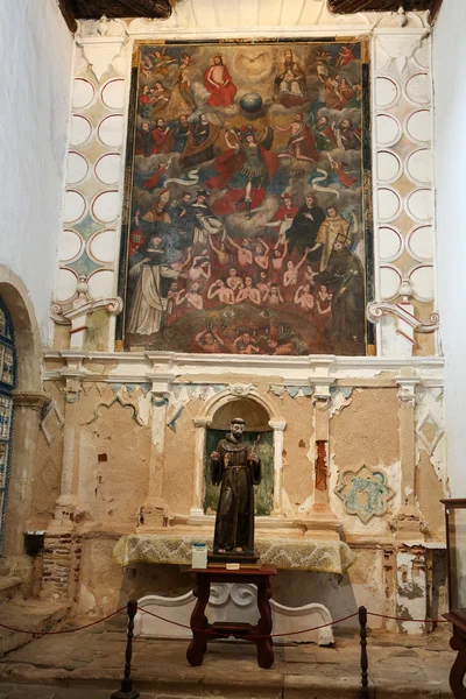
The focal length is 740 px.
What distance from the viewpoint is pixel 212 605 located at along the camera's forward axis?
25.1 ft

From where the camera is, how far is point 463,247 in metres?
8.19

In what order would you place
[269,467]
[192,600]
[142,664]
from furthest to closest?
[269,467], [192,600], [142,664]

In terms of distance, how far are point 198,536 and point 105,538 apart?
1.26 m

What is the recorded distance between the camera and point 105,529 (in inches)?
346

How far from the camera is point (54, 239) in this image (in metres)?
9.58

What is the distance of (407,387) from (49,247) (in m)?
4.75

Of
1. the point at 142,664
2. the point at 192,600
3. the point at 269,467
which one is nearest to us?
the point at 142,664

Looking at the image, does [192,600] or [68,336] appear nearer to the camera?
[192,600]

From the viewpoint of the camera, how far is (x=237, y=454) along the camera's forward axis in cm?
744

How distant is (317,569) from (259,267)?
385cm

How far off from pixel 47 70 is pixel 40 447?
4643 mm

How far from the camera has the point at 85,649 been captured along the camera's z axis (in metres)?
7.13

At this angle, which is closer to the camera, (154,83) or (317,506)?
(317,506)

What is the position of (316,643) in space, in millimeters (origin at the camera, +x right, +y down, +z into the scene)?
(847, 2990, 7566)

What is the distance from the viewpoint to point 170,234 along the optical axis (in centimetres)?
975

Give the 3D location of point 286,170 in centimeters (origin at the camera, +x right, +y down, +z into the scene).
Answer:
(70, -236, 984)

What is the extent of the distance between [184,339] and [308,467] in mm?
2215

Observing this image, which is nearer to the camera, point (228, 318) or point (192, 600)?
point (192, 600)

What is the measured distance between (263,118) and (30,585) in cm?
663

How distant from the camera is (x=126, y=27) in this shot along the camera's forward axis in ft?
34.0

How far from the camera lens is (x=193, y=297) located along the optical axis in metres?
9.53

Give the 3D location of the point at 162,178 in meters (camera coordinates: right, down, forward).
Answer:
(-0.94, -2.28, 9.92)
